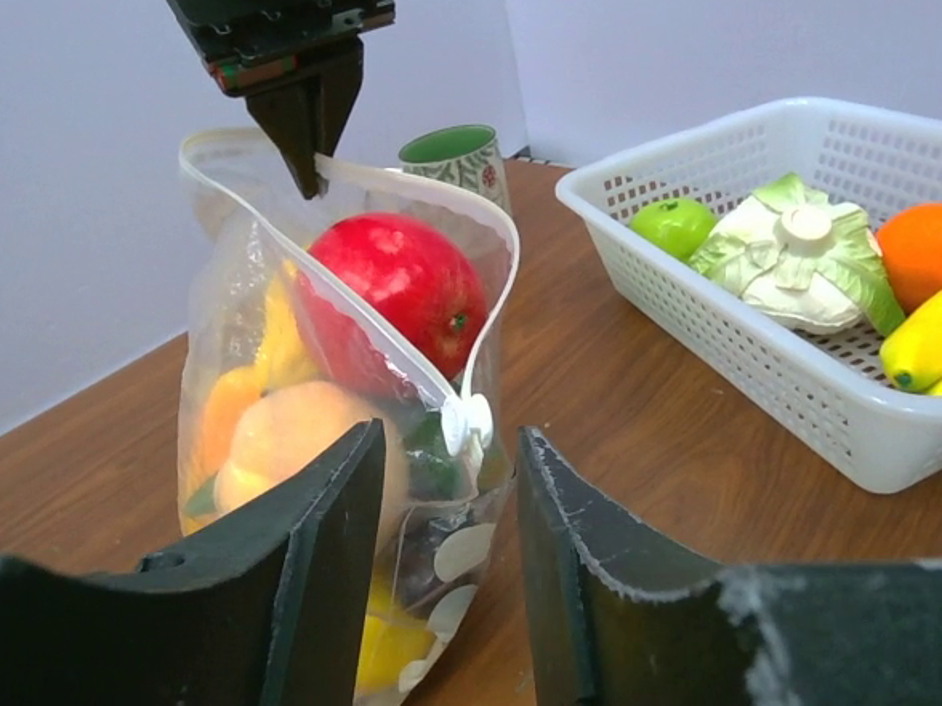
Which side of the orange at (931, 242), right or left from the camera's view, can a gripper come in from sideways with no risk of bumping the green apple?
Right.
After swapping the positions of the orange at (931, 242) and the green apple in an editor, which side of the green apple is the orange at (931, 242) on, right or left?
Left.
